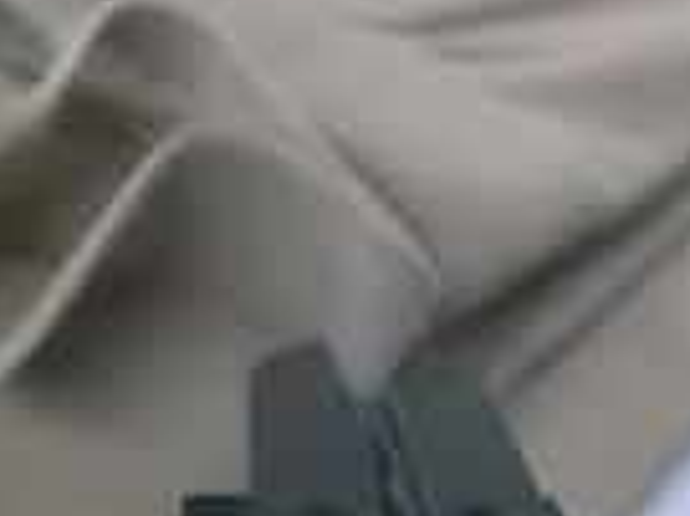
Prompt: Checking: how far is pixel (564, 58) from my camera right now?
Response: Approx. 0.173 metres

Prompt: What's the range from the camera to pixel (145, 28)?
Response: Approx. 0.139 metres

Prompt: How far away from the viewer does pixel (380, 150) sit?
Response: Approx. 0.147 metres

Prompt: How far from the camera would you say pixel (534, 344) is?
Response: Approx. 0.142 metres

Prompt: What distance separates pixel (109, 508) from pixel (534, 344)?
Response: Approx. 0.057 metres

